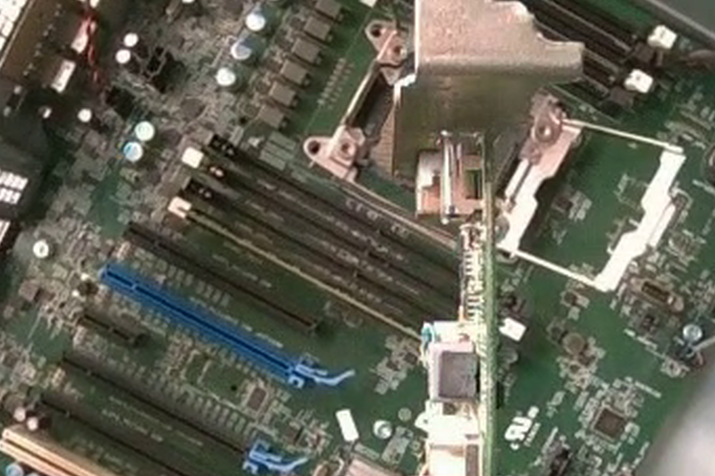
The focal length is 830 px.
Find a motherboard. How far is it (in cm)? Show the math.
Pixel: (193, 380)
Edges: (63, 131), (665, 418)
Apparent span = sqrt((665 - 63)^2 + (418 - 131)^2) = 667 px
Actual span: about 28.6 cm
Depth = focal length * actual span / apparent span = 830 * 28.6 / 667 = 35.6 cm
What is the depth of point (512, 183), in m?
0.349
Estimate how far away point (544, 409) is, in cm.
36.0
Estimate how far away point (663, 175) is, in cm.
30.8
